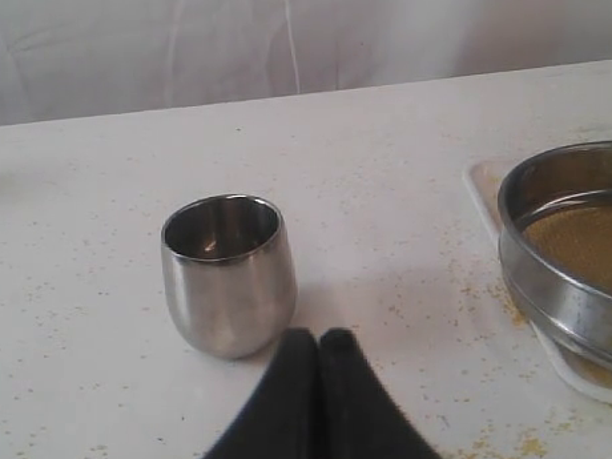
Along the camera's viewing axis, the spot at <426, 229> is 48.0 centimetres out.
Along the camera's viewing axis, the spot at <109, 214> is 53.0 centimetres out.
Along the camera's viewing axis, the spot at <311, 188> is 54.5 centimetres out.
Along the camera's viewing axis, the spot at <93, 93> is 79.2 centimetres out.
